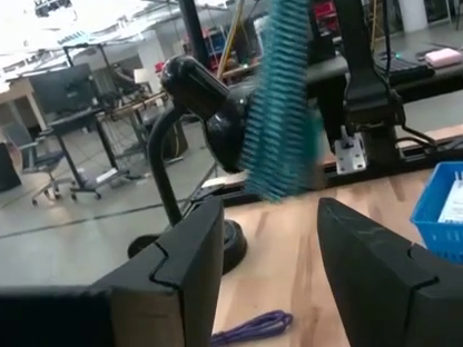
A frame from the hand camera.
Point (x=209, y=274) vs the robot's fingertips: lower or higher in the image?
lower
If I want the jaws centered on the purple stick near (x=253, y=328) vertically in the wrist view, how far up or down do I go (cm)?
24.4 down
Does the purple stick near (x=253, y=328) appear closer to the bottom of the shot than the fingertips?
yes
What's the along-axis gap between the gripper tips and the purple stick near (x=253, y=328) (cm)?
18.8
